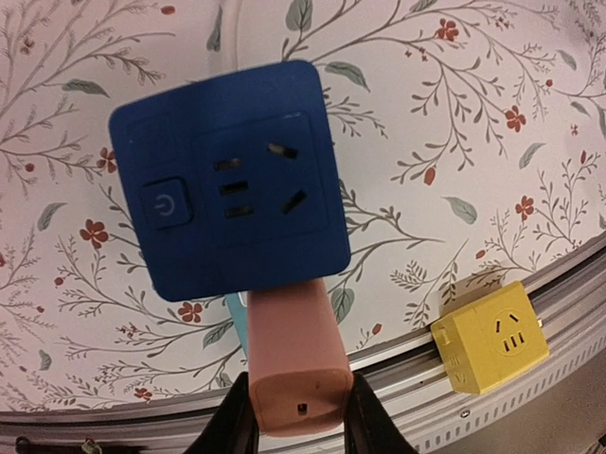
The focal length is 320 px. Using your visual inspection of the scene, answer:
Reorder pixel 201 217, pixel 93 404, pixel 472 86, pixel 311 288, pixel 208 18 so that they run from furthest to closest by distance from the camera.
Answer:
1. pixel 93 404
2. pixel 472 86
3. pixel 208 18
4. pixel 311 288
5. pixel 201 217

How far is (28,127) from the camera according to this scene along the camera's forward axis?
14.7 centimetres

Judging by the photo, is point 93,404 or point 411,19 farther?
point 93,404

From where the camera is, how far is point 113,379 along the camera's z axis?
0.198m

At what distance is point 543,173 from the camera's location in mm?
186

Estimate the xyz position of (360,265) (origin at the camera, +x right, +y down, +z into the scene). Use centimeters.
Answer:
(3.6, 2.6, 19.0)

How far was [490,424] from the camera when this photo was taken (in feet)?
0.828

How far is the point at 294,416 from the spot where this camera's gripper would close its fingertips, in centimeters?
1.0

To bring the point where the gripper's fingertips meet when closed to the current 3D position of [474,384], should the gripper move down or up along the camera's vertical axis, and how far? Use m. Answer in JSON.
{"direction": "down", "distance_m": 0.049}

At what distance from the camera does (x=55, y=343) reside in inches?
7.33

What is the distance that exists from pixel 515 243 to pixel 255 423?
0.209 metres

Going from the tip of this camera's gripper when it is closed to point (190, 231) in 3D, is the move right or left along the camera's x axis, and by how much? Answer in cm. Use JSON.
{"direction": "left", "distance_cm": 2.9}

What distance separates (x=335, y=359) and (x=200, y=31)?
0.544 ft

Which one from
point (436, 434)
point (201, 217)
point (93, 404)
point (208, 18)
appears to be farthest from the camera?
point (436, 434)

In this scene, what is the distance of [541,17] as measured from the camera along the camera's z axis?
15.6cm

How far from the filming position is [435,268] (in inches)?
7.70

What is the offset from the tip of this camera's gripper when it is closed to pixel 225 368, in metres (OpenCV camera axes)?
(-0.051, 0.047, 0.108)

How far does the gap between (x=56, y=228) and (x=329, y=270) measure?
0.592 ft

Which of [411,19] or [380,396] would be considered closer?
[411,19]

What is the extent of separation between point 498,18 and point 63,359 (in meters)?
0.399

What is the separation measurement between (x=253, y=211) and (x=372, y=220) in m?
0.114

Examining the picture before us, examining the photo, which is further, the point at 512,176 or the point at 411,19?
the point at 512,176

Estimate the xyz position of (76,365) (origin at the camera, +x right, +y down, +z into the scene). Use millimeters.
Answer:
(-174, 112, 192)

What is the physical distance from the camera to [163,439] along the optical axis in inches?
8.63

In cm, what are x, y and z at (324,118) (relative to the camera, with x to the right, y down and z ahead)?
(0.6, -2.6, 7.9)

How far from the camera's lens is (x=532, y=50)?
162mm

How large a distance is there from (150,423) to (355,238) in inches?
8.95
